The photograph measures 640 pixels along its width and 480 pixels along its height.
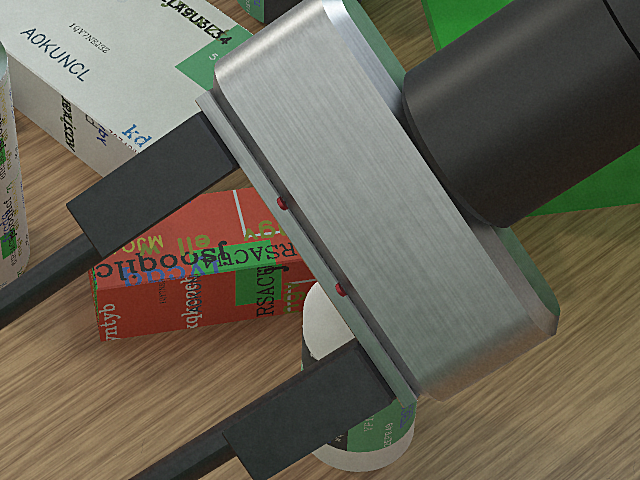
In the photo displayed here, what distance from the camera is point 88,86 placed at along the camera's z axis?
1.024 m

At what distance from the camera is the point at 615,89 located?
63.9 cm

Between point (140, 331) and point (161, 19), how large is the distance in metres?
0.172

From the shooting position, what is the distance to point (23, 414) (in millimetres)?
945

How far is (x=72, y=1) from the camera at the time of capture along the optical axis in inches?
41.80

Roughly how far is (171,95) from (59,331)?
0.424 feet

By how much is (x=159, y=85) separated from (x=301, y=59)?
0.355 m

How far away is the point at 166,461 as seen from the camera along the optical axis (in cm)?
73.0

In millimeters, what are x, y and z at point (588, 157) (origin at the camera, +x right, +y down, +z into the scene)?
(83, -25, 655)

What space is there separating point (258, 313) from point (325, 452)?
8.5 centimetres

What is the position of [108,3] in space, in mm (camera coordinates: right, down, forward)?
(-105, -118, 1061)

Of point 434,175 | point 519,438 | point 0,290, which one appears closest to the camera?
point 434,175

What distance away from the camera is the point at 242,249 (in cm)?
96.1

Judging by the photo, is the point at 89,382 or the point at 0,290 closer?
the point at 0,290

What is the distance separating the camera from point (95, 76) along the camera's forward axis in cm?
102.8

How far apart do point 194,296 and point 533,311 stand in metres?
0.309

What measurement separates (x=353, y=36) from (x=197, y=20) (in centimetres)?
39.0

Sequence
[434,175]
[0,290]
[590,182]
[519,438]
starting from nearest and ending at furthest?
[434,175]
[0,290]
[519,438]
[590,182]

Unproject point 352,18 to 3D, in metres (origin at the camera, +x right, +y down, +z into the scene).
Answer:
(0.010, -0.070, 0.676)

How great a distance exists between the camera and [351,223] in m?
0.686

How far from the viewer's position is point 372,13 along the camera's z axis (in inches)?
44.04

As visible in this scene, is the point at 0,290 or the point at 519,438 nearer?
the point at 0,290
